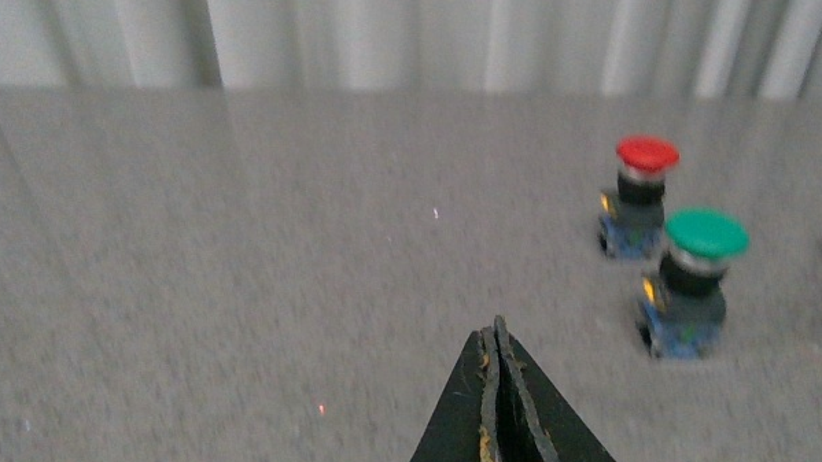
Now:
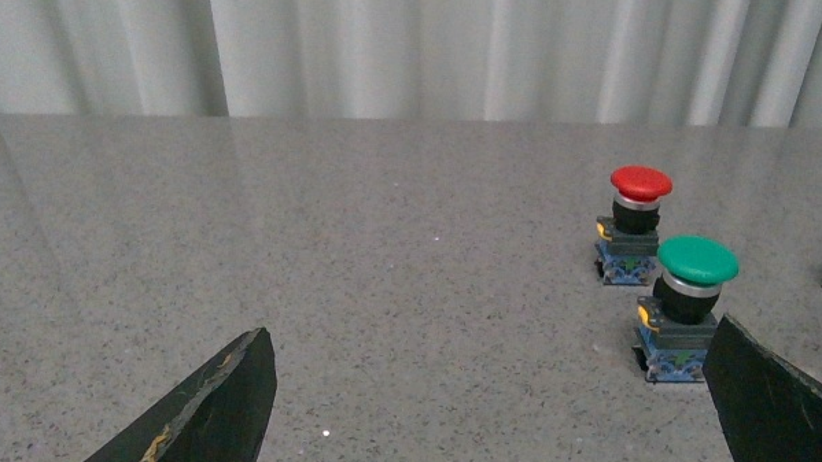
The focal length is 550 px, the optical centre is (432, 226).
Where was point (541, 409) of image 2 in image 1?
hidden
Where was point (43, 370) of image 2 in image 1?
[31, 346]
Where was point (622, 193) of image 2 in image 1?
[627, 166]
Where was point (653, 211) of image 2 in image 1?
[659, 183]
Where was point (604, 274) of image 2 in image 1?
[607, 248]
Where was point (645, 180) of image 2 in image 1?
[651, 152]
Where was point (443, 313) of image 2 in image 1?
[442, 287]
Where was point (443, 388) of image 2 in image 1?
[442, 364]
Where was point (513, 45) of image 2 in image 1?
[515, 13]
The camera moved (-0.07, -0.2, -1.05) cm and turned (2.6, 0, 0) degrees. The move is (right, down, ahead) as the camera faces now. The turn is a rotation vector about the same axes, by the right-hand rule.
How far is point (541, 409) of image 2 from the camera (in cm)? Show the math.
In image 1: hidden, so can't triangulate
Depth: about 28.0 cm
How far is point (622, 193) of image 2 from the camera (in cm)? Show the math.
In image 1: (627, 166)
Lens distortion: small
Corrected for the turn = (627, 166) rotated by (-2.6, 0, 0) degrees = (626, 191)
Parallax in x = 626 - 622 = 4 px, too small to triangulate
Depth: about 34.9 cm
